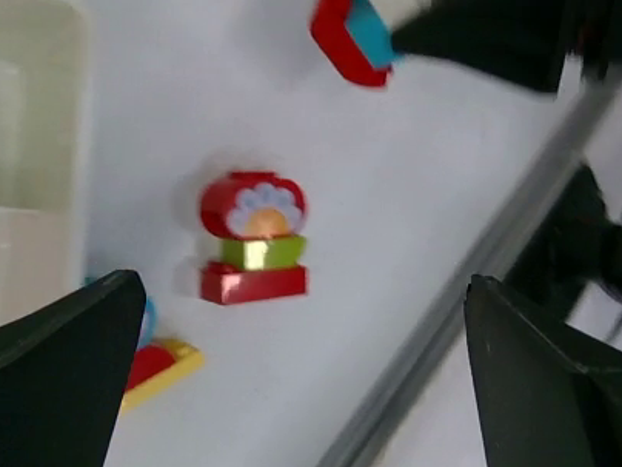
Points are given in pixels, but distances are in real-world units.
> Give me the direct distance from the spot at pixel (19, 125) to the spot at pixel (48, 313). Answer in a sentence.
The 3D distance between the spot at pixel (19, 125) and the spot at pixel (48, 313) comes to 0.24 m.
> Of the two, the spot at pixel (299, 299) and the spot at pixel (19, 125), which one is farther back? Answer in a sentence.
Given the spot at pixel (299, 299) and the spot at pixel (19, 125), the farther one from the lens is the spot at pixel (299, 299).
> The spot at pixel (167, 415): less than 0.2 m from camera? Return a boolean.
False
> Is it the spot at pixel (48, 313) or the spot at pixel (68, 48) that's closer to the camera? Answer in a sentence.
For the spot at pixel (48, 313) versus the spot at pixel (68, 48), closer to the camera is the spot at pixel (48, 313).
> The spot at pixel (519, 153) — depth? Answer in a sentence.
The spot at pixel (519, 153) has a depth from the camera of 0.59 m.
